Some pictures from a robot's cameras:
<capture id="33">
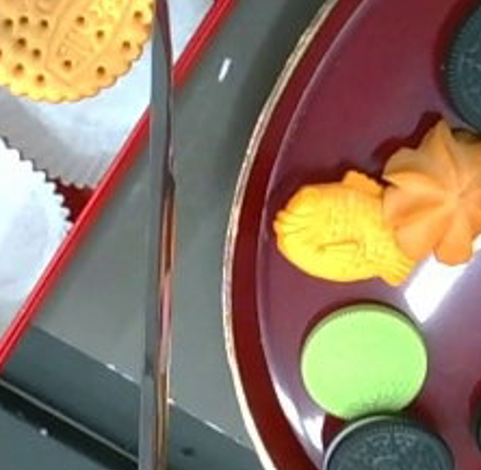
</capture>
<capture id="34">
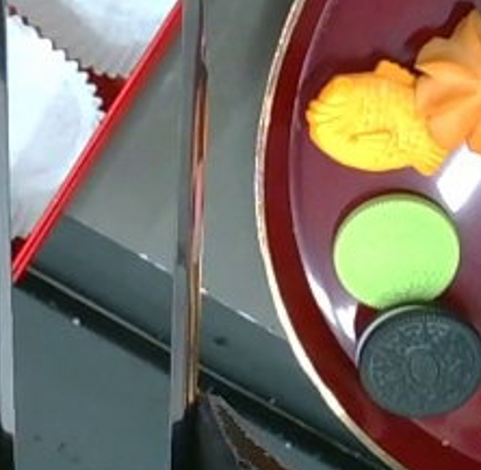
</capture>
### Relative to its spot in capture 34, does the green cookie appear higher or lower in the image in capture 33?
lower

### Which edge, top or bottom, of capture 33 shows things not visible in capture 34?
top

